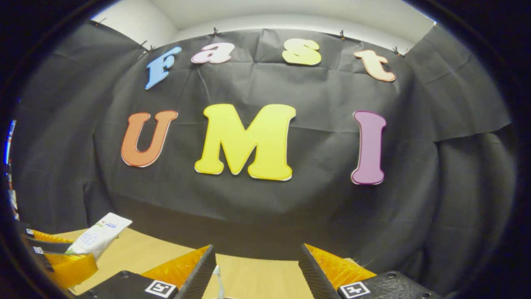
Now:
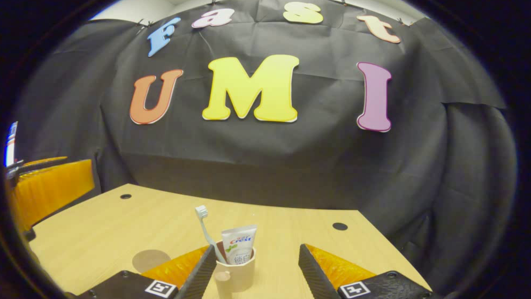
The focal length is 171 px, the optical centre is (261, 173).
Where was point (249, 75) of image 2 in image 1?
[245, 127]
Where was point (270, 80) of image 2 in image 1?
[265, 133]
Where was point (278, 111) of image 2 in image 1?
[273, 168]
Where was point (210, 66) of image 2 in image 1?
[205, 112]
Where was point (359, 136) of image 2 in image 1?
[352, 191]
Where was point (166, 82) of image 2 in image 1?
[160, 123]
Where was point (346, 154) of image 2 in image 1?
[339, 209]
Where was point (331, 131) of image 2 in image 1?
[325, 188]
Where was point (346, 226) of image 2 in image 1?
hidden
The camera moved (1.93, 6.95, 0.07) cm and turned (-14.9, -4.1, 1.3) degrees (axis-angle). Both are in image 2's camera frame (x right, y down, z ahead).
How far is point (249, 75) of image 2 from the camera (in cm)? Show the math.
Same point in image 1: (245, 127)
Lens distortion: too large to triangulate
Depth by eye ≈ 54.4 cm
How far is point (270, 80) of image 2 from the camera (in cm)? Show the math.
Same point in image 1: (265, 133)
Lens distortion: too large to triangulate
Depth by eye ≈ 53.3 cm
